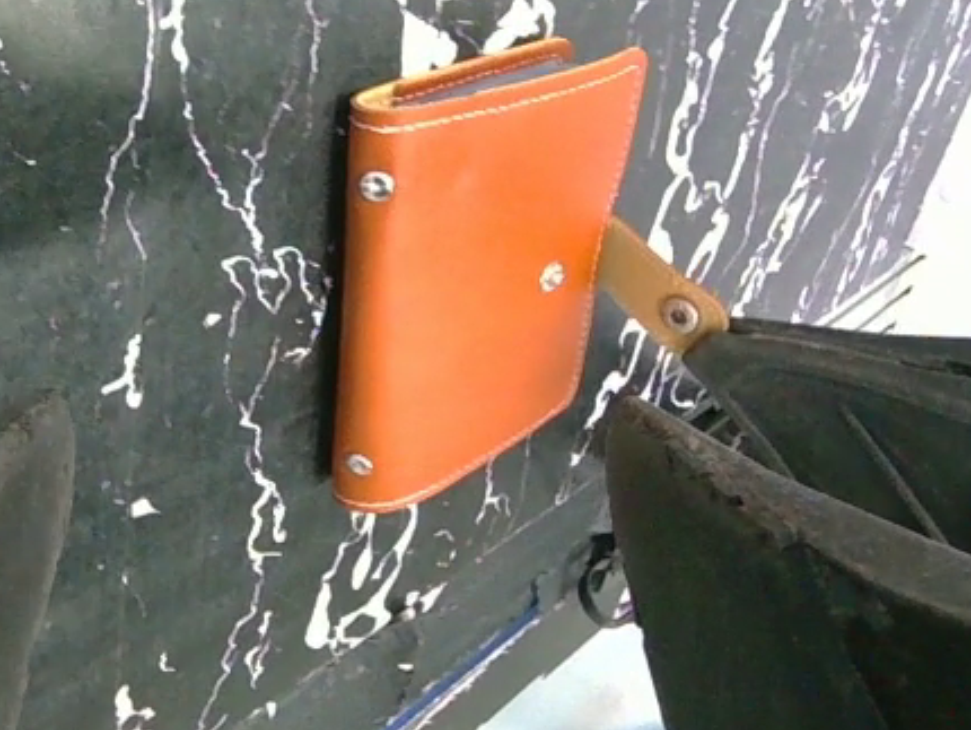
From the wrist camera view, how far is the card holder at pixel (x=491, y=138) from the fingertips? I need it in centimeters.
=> 7.6
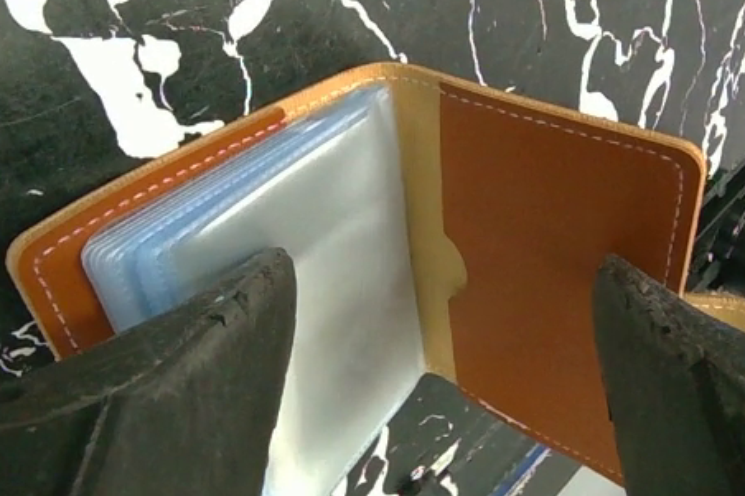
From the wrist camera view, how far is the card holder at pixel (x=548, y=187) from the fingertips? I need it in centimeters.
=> 2.8
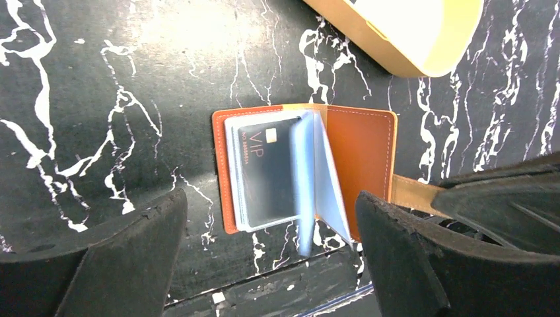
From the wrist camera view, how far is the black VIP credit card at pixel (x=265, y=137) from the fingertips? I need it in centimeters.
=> 9.1
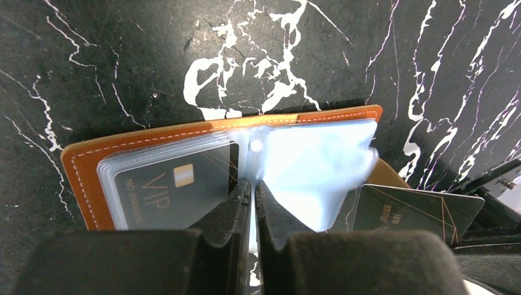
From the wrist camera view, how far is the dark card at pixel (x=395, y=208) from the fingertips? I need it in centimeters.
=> 7.8
